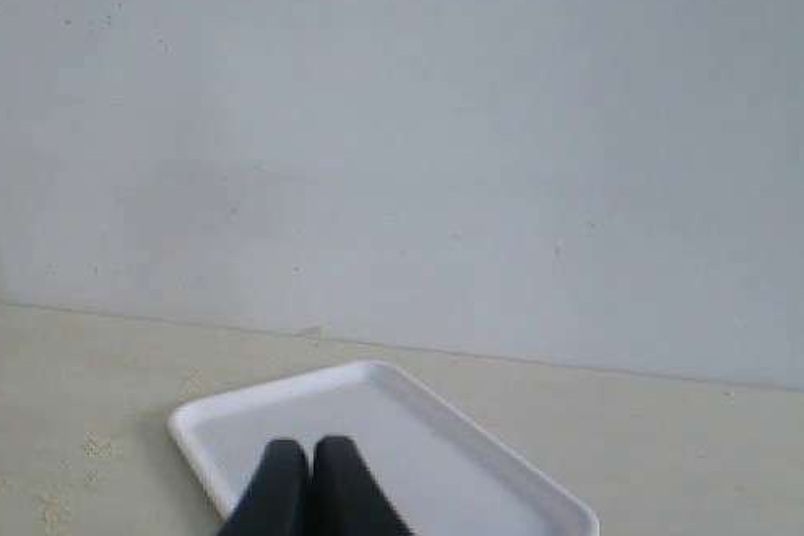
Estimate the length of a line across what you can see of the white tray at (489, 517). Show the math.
Physical size ≈ 29.5 cm
Edges: (188, 402), (598, 534)
Size in the image = √((598 - 188)² + (534 - 402)²) = 431 px
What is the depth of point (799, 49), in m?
0.536
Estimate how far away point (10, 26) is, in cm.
69.0
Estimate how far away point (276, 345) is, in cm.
72.1
